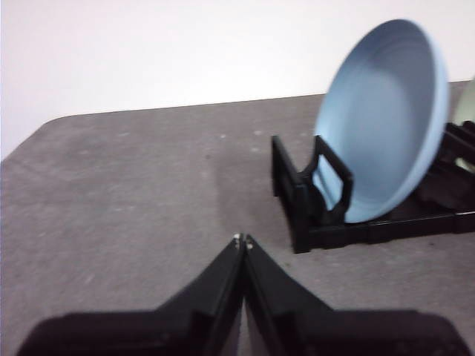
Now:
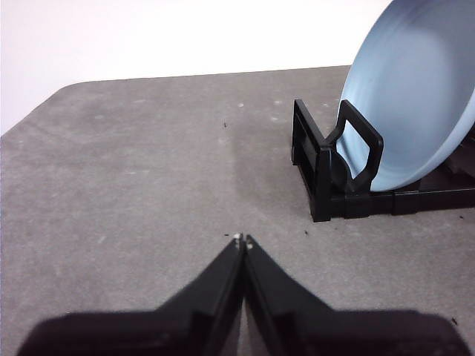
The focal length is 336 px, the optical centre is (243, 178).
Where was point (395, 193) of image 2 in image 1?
[369, 224]
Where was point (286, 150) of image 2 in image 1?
[267, 182]
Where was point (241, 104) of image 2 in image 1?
[223, 136]
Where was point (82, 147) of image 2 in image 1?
[68, 184]
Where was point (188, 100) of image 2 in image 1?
[171, 132]
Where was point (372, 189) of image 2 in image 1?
[347, 221]
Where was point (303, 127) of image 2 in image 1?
[280, 162]
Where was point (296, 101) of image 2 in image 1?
[273, 137]
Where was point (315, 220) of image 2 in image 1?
[295, 252]
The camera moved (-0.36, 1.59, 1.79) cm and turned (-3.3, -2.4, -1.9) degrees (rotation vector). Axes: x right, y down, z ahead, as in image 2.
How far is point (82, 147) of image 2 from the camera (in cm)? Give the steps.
In image 1: (68, 184)
Lens distortion: small
Without the rotation = (68, 184) rotated by (3.3, 2.4, 1.9) degrees = (86, 159)
Parallax in y = 159 - 147 = 12 px
Pixels from centre = 159 - 178 = -19 px
Depth = (focal length × move down - pixels from centre × move ahead) / parallax = (336 × 1.59 - (-19) × 1.79) / 12 = (534.24 - (-34.01)) / 12 = 568.25 / 12 = 47.4 cm
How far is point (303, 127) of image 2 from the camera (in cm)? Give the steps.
In image 1: (280, 162)
Lens distortion: small
Without the rotation = (280, 162) rotated by (3.3, 2.4, 1.9) degrees = (295, 144)
Parallax in y = 144 - 127 = 17 px
Pixels from centre = 144 - 178 = -34 px
Depth = (focal length × move down - pixels from centre × move ahead) / parallax = (336 × 1.59 - (-34) × 1.79) / 17 = (534.24 - (-60.86)) / 17 = 595.1 / 17 = 35.0 cm
